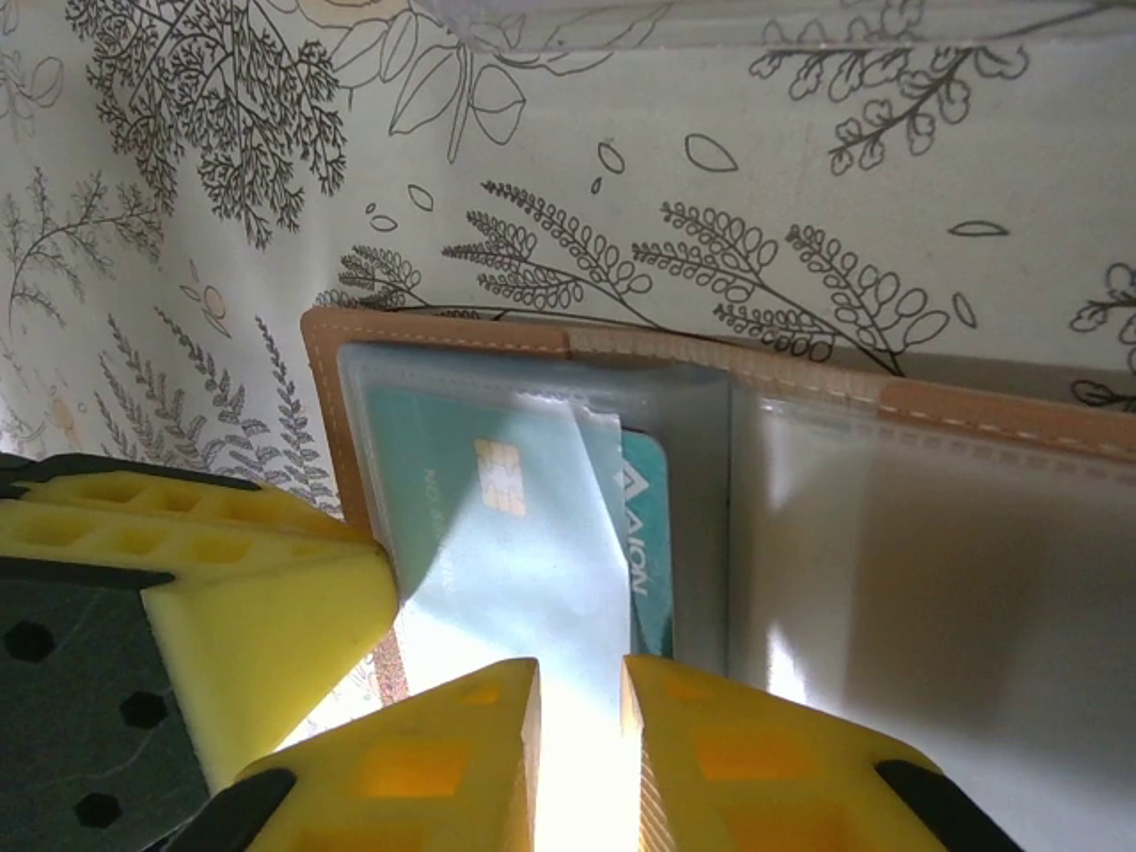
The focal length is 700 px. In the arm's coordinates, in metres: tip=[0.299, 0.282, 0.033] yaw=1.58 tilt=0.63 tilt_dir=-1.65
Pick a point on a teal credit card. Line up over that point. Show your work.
Teal credit card: at (499, 535)
Going straight down, the gripper lands at: (608, 661)
Gap right in the picture ≈ -0.020 m
Gap up in the picture ≈ 0.014 m
Picture right, in the arm's axes = (cos(yaw), sin(yaw)) = (cos(1.58), sin(1.58)) = (-0.009, 1.000)
Picture up, in the arm's axes = (-sin(yaw), cos(yaw)) = (-1.000, -0.009)
Move = gap right * picture right + gap up * picture up = -0.020 * (-0.009, 1.000) + 0.014 * (-1.000, -0.009) = (-0.014, -0.020) m
New position = tip + move = (0.299, 0.282) + (-0.014, -0.020) = (0.285, 0.262) m
Distance to move = sqrt((-0.014)^2 + (-0.020)^2) = 0.024 m
Lined up already (within 0.02 m)? 0.024 >= 0.02, so no
